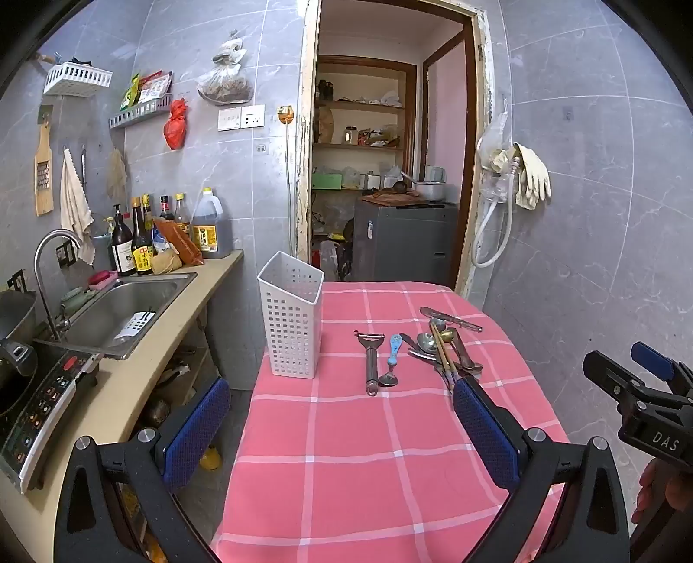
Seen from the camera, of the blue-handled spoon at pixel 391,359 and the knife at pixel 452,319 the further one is the knife.
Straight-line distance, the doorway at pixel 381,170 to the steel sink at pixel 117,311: 2.126 metres.
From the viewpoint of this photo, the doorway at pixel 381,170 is 2.076 metres away.
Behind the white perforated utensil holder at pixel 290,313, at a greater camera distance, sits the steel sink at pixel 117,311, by 0.306 metres.
